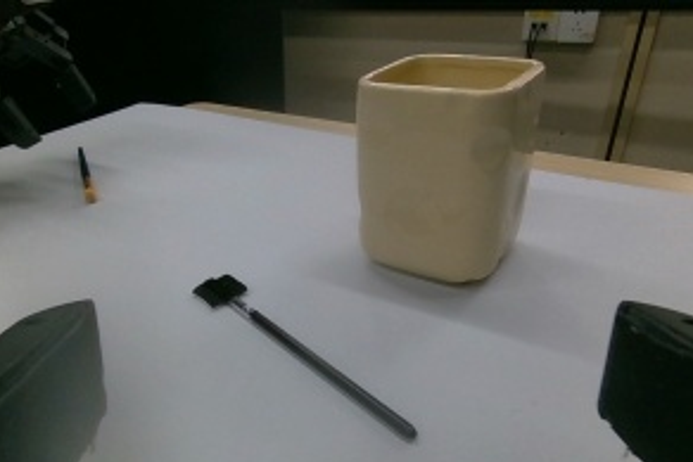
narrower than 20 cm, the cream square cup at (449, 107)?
yes

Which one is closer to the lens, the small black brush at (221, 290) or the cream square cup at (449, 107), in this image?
The cream square cup sits closer.

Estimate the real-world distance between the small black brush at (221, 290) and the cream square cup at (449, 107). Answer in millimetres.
Best guess: 160 mm.

